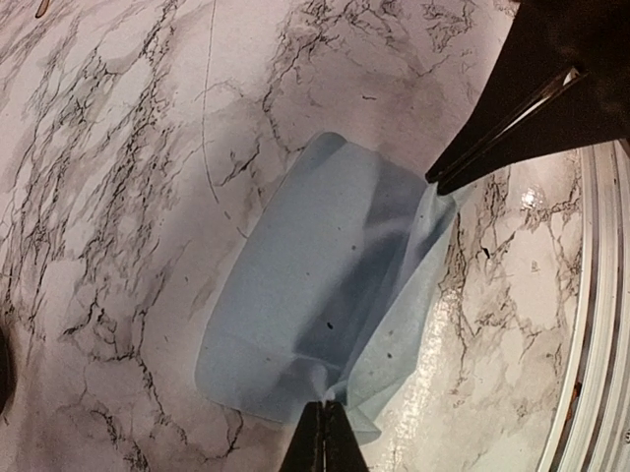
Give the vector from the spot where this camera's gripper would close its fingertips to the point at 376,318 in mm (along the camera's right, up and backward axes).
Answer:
(23, 21, -46)

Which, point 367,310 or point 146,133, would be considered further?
point 146,133

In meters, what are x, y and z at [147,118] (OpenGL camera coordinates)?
(-0.100, 0.072, -0.165)

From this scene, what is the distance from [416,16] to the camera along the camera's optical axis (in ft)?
0.673

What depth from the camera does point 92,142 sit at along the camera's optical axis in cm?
15.9

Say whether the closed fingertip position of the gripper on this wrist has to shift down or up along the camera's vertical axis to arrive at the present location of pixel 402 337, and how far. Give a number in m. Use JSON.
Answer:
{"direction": "up", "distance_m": 0.019}

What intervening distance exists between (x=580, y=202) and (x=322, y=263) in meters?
0.169

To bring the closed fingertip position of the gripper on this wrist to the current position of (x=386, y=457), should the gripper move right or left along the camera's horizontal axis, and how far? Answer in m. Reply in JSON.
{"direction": "right", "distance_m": 0.027}

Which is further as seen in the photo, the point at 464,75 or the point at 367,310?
the point at 464,75

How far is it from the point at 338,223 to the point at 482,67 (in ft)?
0.529

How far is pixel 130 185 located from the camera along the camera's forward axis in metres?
0.152

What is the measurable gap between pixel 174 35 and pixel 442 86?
0.605ft

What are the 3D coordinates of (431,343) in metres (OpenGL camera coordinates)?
(0.049, -0.045, -0.138)

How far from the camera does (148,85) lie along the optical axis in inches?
6.79

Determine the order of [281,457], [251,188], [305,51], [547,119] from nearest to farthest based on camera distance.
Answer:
[547,119] → [281,457] → [251,188] → [305,51]

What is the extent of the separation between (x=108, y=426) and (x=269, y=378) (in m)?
0.084

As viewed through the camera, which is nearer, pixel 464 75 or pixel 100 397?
pixel 100 397

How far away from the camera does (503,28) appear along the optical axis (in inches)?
8.37

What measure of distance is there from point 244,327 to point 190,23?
211mm

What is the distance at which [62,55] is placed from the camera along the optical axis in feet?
0.598

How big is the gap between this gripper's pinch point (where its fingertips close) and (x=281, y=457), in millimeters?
51

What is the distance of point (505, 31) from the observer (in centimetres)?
21.1

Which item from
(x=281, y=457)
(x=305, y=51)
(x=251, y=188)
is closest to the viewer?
(x=281, y=457)

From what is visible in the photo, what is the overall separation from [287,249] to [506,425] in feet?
0.449

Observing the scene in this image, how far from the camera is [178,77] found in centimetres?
17.5

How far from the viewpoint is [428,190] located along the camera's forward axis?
130 millimetres

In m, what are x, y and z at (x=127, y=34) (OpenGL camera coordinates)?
(-0.146, 0.157, -0.188)
